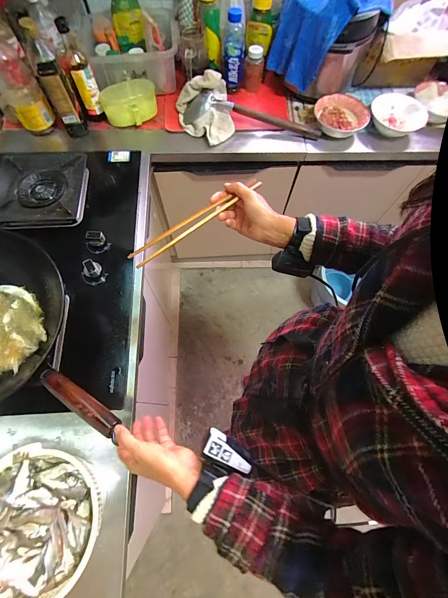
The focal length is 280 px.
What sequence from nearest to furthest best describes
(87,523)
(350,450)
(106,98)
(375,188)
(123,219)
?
(350,450) < (87,523) < (106,98) < (375,188) < (123,219)

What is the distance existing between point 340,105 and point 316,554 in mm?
1066

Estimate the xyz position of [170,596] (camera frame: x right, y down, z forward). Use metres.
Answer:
(-0.189, 1.049, 0.999)

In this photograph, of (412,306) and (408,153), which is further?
(408,153)

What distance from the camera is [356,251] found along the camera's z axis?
457 mm

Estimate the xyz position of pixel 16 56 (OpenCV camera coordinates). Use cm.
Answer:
(-53.3, -62.0, 72.6)

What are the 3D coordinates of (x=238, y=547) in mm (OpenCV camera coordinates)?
(15, 265, 302)

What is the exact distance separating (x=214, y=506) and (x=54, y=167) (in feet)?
2.794

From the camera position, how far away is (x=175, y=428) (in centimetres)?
119.9

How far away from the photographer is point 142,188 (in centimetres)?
79.7

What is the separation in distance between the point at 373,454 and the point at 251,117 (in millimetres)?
938

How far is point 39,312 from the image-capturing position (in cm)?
59.7

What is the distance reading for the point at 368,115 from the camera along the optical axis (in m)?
0.850

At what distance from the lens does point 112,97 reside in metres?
0.810

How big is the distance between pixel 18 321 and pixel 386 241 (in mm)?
707

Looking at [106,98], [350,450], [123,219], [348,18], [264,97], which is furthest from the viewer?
[123,219]

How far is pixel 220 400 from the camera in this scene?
126.6 cm

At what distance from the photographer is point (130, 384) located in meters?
0.619

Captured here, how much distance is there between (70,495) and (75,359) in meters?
0.253

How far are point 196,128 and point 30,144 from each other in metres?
0.500

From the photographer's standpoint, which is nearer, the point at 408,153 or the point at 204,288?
the point at 408,153

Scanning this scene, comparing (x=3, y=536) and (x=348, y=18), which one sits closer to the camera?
(x=3, y=536)

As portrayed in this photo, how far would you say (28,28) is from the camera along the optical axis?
0.637 m
